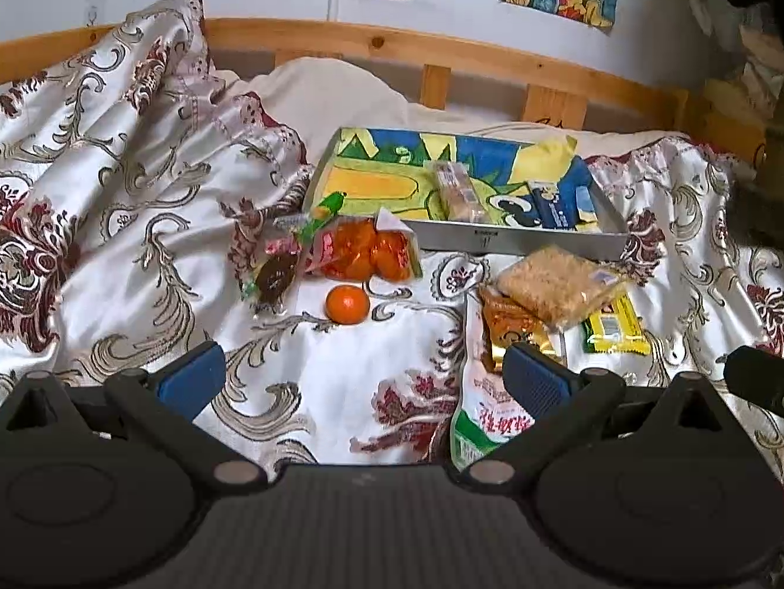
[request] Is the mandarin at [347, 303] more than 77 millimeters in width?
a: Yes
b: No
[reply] b: No
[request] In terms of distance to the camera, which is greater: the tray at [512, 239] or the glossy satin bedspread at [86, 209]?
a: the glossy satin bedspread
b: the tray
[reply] b: the tray
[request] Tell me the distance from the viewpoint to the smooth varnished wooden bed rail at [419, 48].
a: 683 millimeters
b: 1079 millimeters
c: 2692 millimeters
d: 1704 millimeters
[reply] a: 683 millimeters
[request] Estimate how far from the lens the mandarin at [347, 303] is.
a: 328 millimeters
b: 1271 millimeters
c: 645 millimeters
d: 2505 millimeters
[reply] a: 328 millimeters
